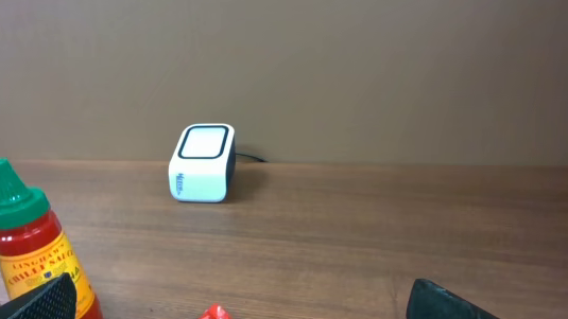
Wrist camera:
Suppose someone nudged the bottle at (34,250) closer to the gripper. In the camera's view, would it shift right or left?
Right

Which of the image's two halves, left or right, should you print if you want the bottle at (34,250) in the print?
Left

